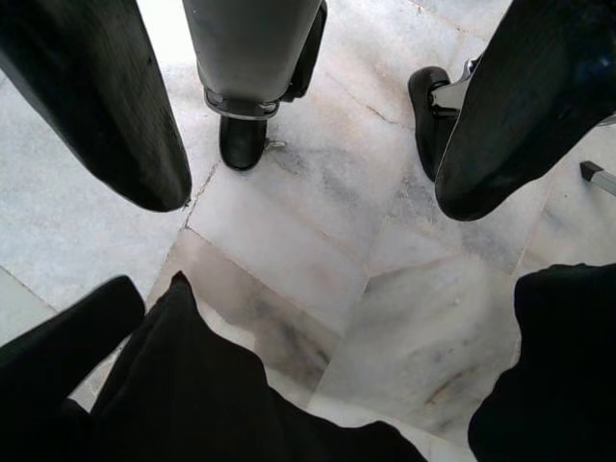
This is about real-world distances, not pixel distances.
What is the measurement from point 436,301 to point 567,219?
0.902 ft

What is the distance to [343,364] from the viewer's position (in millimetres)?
622

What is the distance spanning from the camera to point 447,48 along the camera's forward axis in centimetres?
62.2

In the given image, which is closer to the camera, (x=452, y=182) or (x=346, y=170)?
(x=452, y=182)

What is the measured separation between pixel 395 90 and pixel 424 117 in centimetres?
6.7

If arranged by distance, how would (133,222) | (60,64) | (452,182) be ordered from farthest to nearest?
(133,222)
(452,182)
(60,64)

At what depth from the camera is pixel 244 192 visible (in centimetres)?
59.3

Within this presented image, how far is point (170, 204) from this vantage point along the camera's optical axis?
0.096m

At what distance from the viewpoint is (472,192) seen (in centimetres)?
8.5

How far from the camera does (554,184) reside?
65.5 cm

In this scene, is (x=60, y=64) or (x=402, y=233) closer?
(x=60, y=64)

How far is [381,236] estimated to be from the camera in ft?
2.049

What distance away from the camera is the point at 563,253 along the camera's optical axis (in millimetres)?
658

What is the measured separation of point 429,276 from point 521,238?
0.176 meters

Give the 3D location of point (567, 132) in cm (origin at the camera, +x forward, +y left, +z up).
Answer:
(6.6, -4.6, 1.9)

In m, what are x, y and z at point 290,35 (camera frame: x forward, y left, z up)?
(0.168, 0.006, 0.090)

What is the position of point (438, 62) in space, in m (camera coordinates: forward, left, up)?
(0.620, -0.219, 0.288)

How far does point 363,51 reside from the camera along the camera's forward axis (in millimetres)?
606

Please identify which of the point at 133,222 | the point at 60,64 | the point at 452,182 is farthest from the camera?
the point at 133,222

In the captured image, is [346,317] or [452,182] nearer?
[452,182]

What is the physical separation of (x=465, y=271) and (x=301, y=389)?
334mm

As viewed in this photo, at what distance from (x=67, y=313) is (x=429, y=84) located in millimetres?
609

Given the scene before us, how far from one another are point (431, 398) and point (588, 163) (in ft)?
1.621
